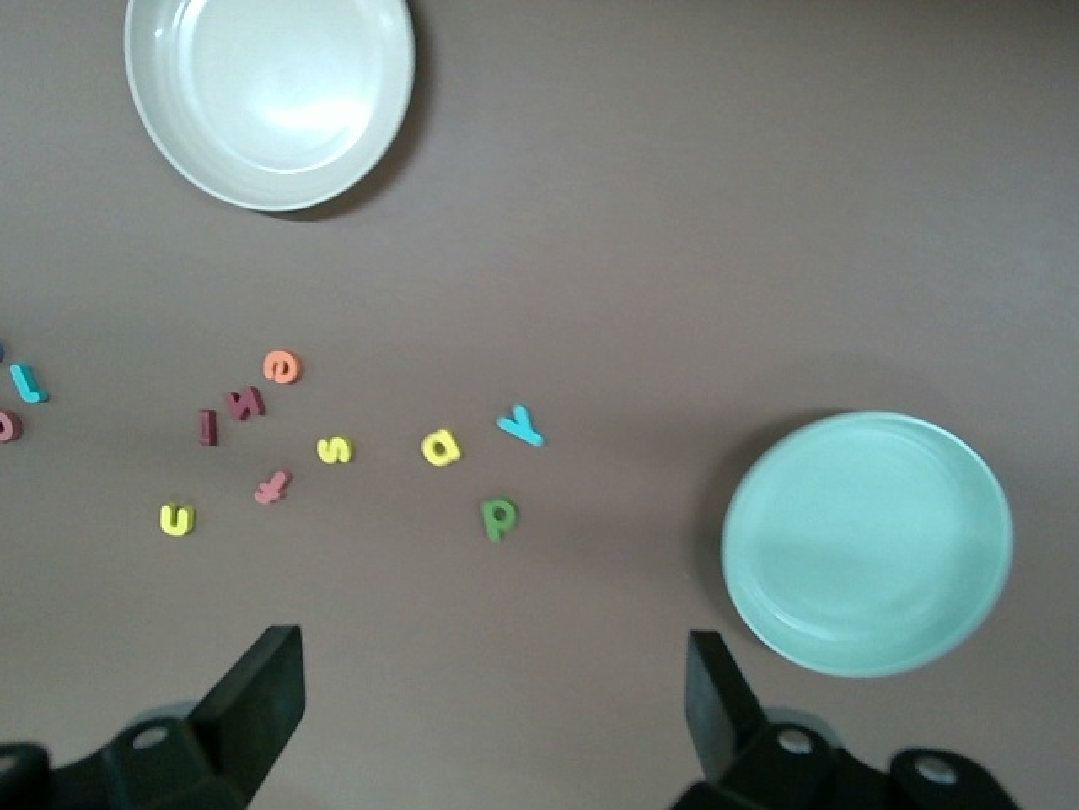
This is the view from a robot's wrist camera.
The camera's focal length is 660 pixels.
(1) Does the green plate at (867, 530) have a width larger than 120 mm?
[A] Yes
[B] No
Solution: [A]
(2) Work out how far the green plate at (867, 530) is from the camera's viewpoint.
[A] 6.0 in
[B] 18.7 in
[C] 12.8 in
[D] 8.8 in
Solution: [B]
